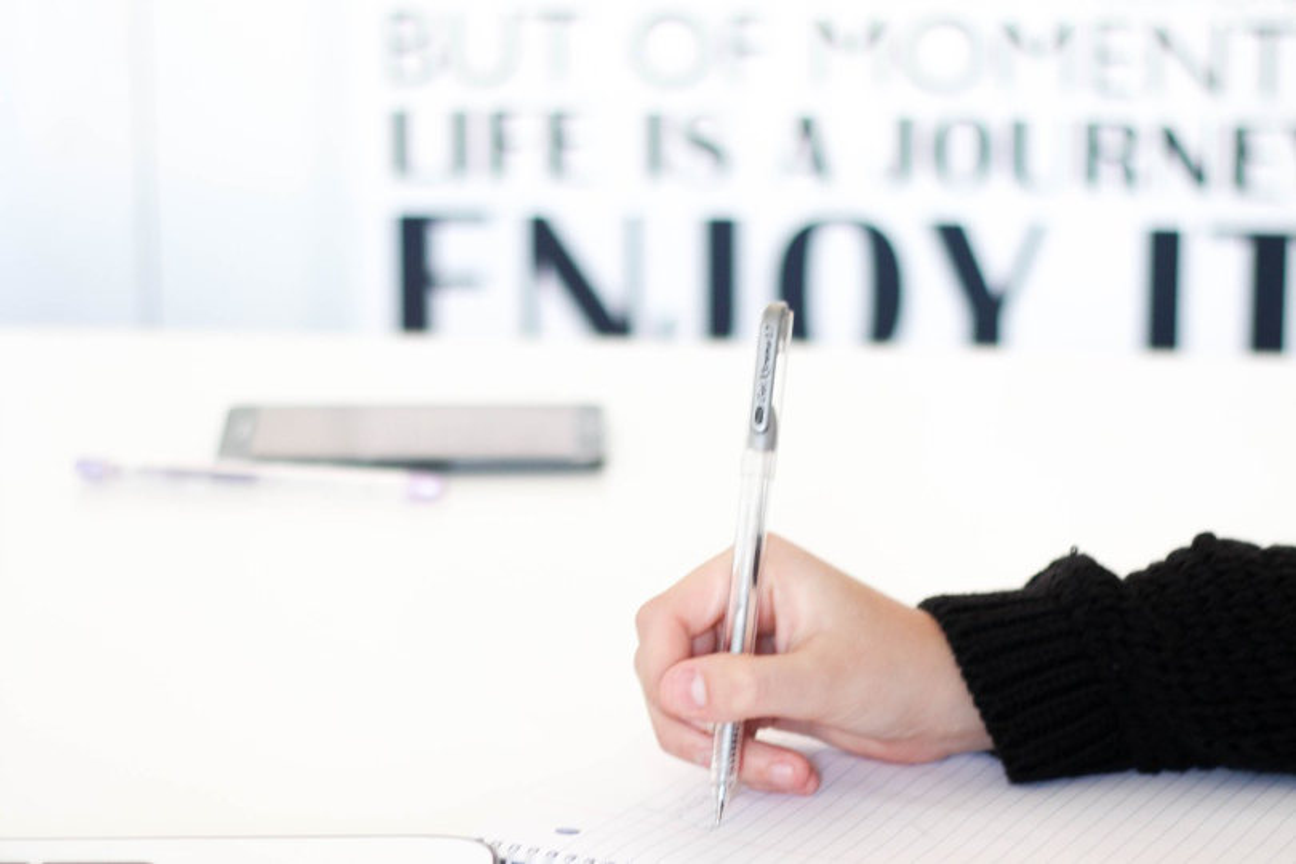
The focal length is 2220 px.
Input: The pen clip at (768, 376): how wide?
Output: 0.7cm
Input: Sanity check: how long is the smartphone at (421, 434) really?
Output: 16.3cm
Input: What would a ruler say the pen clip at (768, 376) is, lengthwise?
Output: 3.8cm
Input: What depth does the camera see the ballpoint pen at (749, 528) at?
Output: 58.6cm
